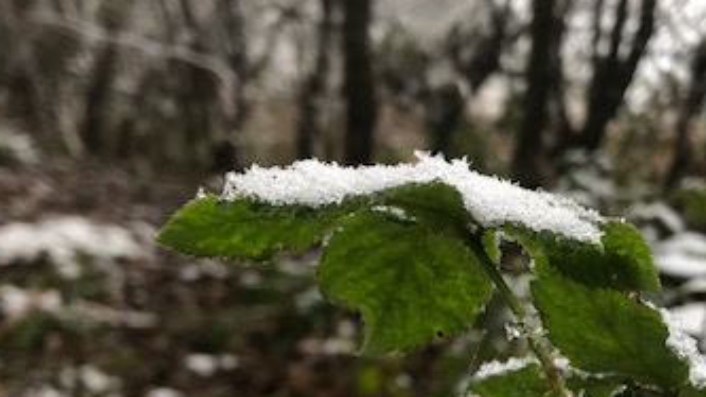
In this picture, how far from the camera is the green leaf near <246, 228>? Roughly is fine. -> about 30cm
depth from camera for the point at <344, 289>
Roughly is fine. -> about 32cm
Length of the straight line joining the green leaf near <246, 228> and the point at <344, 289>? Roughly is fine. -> about 3cm
